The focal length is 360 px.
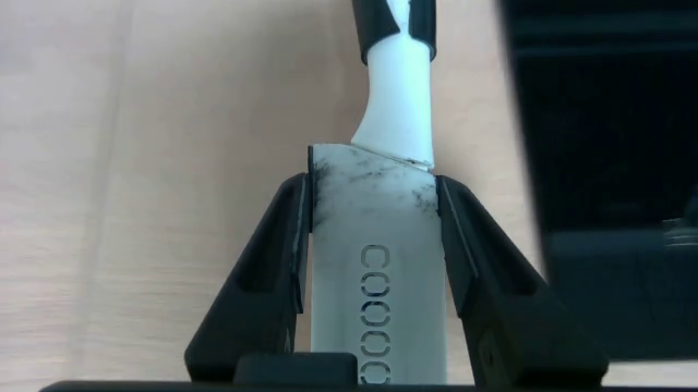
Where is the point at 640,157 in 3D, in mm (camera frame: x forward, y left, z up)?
(179, -148, 20)

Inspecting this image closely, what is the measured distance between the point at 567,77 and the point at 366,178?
5.62 inches

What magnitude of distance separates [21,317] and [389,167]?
0.181 meters

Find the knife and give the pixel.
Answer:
(395, 109)

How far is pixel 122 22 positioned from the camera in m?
0.207

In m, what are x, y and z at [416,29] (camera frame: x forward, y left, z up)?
(0.133, -0.026, 0.062)

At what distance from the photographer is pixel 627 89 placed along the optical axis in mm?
187

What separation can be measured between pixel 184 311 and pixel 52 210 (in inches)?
3.43

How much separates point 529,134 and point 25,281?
0.258 meters

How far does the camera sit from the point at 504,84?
192 mm

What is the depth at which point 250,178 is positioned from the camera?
18.0cm

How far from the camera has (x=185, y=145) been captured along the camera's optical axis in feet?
0.611

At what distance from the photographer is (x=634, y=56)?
0.624ft

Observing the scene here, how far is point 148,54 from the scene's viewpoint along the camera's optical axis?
20.2 centimetres

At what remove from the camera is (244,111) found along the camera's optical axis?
19.1 cm
